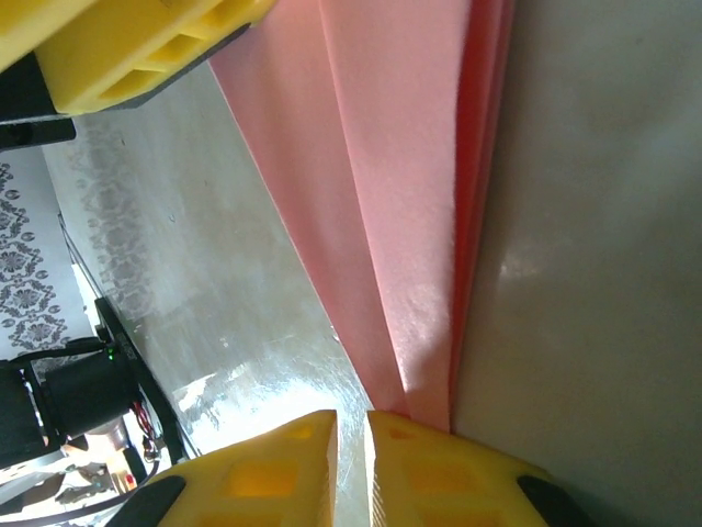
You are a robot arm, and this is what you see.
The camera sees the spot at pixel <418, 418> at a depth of 0.083 m.
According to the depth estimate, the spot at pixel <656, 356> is 0.048 m from the camera.
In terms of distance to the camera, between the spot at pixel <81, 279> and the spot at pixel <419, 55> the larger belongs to the spot at pixel <81, 279>.
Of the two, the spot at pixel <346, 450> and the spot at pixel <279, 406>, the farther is the spot at pixel <279, 406>.
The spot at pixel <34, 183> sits 0.548 m from the camera.
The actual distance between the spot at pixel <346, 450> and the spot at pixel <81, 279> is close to 0.594 m.
